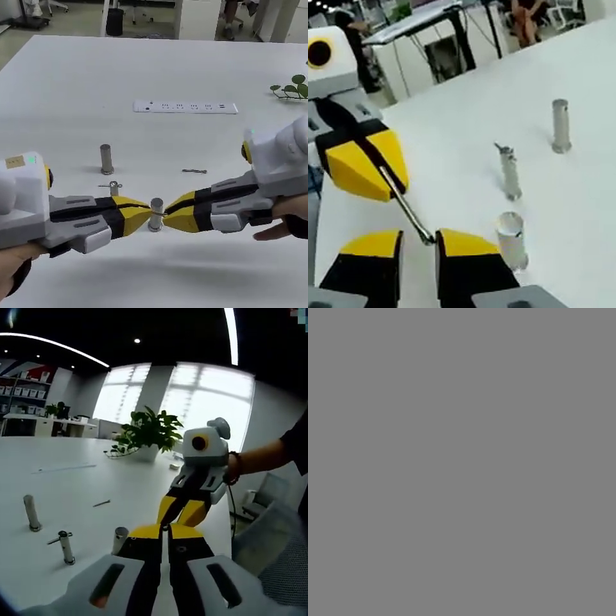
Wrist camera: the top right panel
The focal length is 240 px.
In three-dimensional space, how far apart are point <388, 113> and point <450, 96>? ~14.9 cm
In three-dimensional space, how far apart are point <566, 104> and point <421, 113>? ~30.9 cm
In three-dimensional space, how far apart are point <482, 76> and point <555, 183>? ~38.5 cm
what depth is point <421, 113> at 48.7 cm from the camera.
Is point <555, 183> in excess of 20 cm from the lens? yes
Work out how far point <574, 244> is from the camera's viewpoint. 19.3 cm from the camera.
